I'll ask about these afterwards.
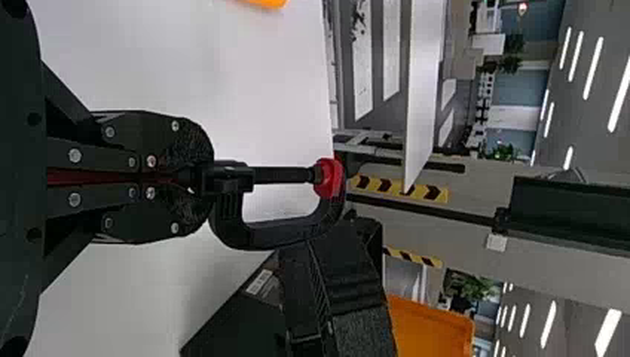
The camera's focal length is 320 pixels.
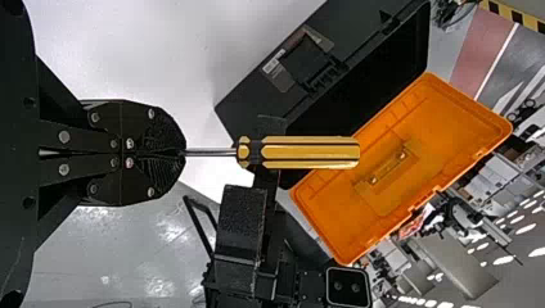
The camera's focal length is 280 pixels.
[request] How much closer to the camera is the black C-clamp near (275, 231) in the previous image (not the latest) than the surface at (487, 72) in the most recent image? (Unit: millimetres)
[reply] 3401
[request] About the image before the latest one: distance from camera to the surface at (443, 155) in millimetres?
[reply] 2839
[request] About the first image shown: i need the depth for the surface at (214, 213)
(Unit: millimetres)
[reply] 193
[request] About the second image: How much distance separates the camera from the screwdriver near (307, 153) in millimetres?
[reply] 174
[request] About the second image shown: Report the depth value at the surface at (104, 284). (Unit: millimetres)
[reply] 2194
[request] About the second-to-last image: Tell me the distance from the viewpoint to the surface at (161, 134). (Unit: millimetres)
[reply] 144
